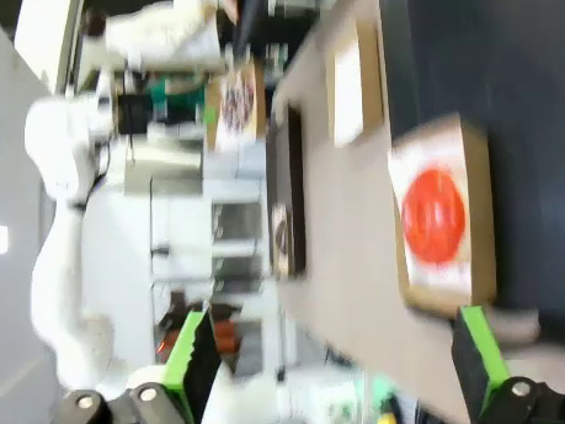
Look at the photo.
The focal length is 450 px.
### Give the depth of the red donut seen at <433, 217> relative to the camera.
14.6in

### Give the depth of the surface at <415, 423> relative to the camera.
27.7in

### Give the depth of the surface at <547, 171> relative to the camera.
10.7in

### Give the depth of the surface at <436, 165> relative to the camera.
14.5in

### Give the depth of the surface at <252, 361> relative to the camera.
163.1in

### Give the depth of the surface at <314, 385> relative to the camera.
39.6in

